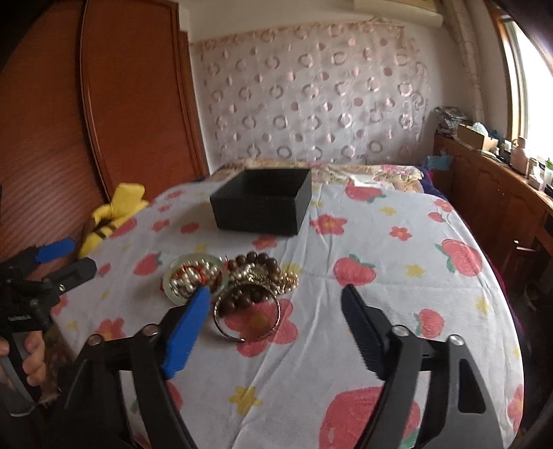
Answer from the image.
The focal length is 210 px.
- the spot at pixel (435, 234) depth estimate: 254 mm
- sensor-to-spot at pixel (374, 217) distance: 310 mm
- front-most of the spot at pixel (343, 247), the spot at pixel (329, 135): The spot at pixel (343, 247)
- the spot at pixel (374, 217) ↔ the spot at pixel (329, 135) distance: 1859 mm
